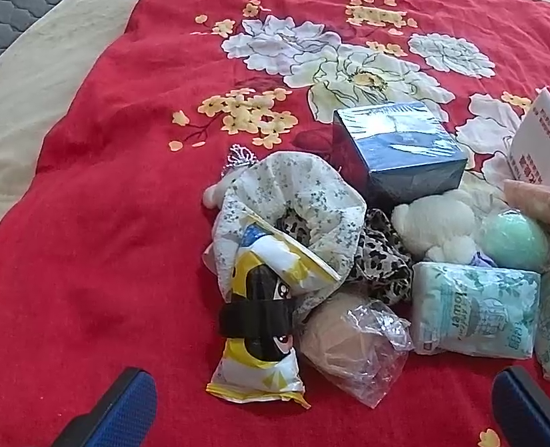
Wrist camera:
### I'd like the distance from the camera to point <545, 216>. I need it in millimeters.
224 mm.

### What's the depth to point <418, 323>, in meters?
0.214 m.

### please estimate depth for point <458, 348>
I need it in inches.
8.4 in.

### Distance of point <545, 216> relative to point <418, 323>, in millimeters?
114 mm.

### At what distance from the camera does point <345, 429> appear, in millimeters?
208 mm.

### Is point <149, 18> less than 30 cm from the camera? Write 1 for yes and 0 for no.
0

